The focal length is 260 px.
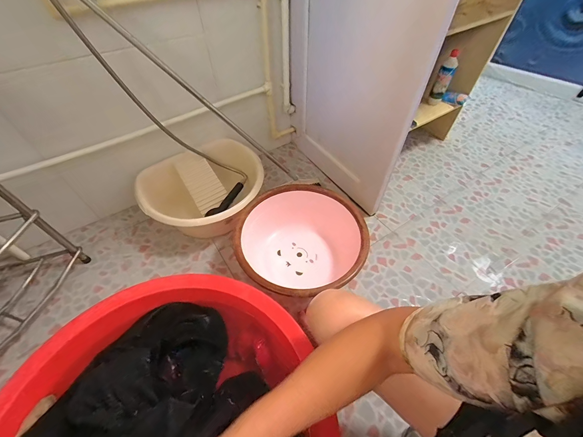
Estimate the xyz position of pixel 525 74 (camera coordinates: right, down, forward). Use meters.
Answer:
(1.667, -1.031, 1.848)

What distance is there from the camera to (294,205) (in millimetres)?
948

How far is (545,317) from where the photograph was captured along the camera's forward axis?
15.4 cm

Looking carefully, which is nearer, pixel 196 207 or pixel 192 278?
pixel 192 278

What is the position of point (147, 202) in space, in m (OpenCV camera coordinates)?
(-0.485, -0.053, 0.871)

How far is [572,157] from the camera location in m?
1.351

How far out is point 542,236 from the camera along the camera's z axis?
3.248 ft

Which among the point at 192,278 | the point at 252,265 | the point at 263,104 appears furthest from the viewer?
the point at 263,104

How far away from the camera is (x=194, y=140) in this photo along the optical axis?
1007 millimetres

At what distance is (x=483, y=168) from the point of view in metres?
1.251

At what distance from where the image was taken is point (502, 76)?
1.882 m

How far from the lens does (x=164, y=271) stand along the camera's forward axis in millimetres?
891

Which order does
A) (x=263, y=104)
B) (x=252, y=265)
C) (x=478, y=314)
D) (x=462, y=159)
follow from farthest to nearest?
(x=462, y=159) → (x=263, y=104) → (x=252, y=265) → (x=478, y=314)

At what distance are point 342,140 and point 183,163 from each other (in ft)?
2.177

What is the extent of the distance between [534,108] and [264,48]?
1.777 metres

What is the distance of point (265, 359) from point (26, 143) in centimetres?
92.1

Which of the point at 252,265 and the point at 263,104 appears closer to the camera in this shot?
the point at 252,265

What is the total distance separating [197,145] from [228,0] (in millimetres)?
476

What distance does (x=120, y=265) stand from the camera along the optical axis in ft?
2.982

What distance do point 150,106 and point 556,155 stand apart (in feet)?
6.378

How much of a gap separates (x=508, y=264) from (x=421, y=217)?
0.323 m

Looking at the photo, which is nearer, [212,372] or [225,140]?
[212,372]

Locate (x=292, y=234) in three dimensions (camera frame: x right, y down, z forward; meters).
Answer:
(0.005, 0.059, 0.962)
